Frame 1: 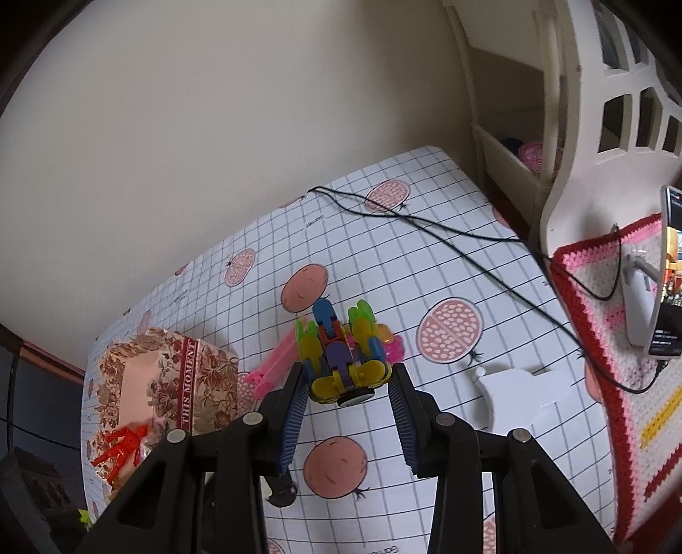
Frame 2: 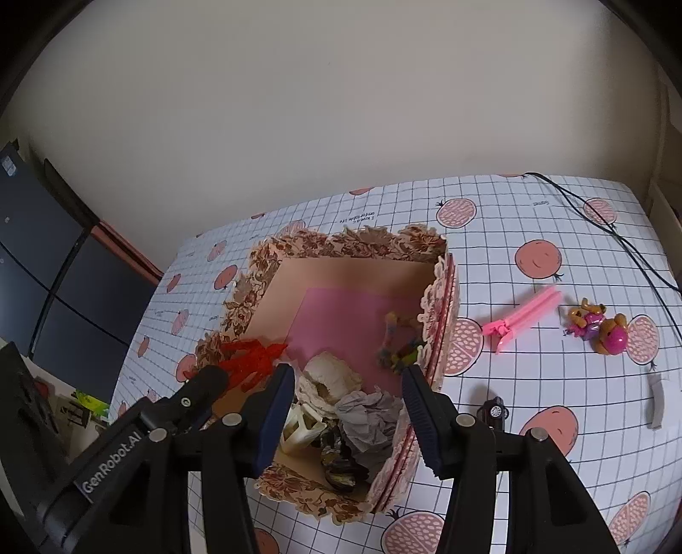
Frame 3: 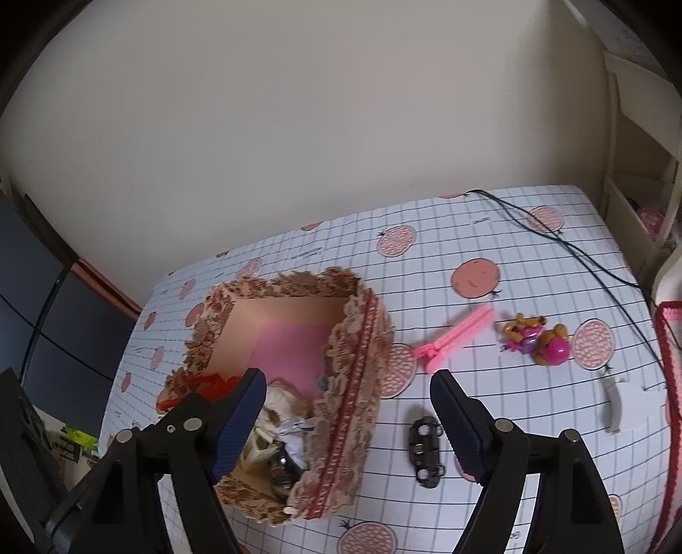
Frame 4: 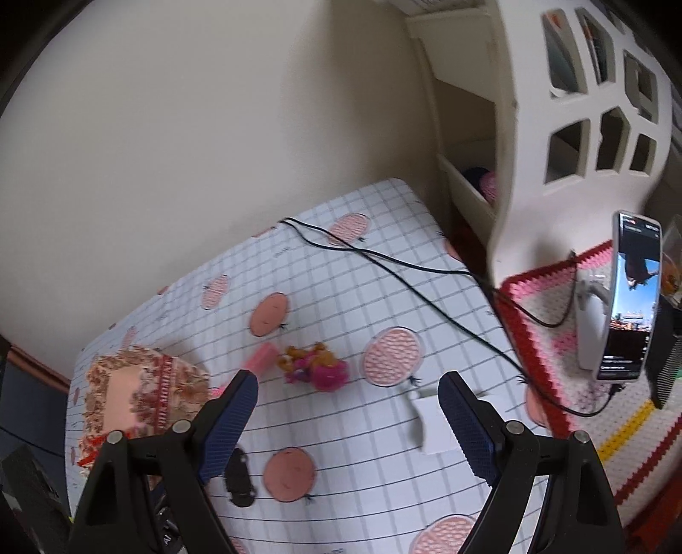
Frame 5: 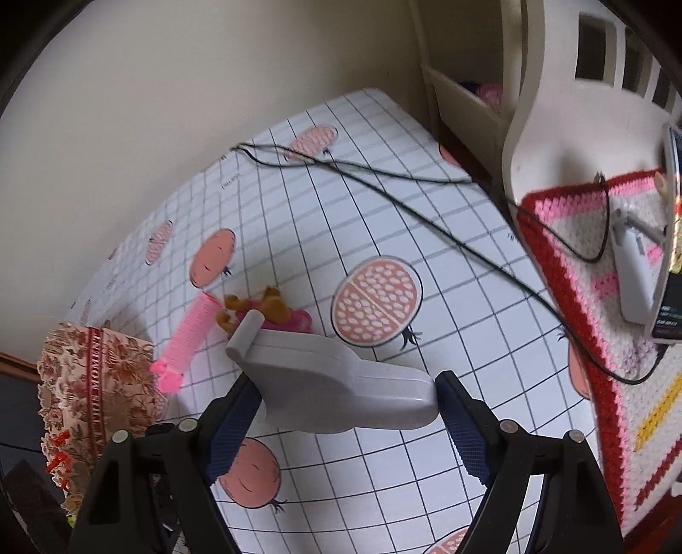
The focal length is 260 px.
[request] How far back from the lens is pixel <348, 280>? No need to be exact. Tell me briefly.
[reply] 0.20 metres from the camera.
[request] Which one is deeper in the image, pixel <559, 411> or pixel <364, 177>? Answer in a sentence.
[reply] Pixel <364, 177> sits farther back.
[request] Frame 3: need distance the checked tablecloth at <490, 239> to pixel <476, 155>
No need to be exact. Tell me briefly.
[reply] ~0.17 metres
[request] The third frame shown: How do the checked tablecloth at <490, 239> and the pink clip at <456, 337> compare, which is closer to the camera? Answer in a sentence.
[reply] The pink clip is closer to the camera.
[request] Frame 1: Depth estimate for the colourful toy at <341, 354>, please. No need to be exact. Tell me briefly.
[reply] 0.10 metres, roughly.
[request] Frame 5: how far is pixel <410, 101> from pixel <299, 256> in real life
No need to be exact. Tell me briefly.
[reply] Approximately 0.36 metres.
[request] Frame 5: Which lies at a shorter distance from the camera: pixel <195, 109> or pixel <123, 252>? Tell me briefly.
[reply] Should be pixel <195, 109>.
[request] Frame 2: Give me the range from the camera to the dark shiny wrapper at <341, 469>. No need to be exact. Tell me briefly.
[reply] Around 0.17 metres.
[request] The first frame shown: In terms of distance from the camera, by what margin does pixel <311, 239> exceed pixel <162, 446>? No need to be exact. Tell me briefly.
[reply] Something like 0.31 metres.
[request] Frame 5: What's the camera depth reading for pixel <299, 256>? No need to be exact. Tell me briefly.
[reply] Looks like 0.22 metres.
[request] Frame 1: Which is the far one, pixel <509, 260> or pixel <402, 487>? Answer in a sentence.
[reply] Pixel <509, 260> is more distant.
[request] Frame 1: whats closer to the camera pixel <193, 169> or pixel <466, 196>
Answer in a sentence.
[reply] Pixel <466, 196> is closer to the camera.
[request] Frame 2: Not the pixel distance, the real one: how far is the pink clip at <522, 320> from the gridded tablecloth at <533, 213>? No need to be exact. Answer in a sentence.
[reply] It comes to 0.19 metres.
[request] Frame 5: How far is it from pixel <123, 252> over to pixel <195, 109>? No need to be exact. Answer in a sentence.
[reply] It's about 0.29 metres.
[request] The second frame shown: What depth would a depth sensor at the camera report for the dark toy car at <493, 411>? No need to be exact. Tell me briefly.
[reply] Approximately 0.19 metres.
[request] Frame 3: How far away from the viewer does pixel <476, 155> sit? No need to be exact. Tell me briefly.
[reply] Close to 0.37 metres.
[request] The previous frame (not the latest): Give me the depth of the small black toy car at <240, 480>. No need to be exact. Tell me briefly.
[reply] Looks like 0.24 metres.
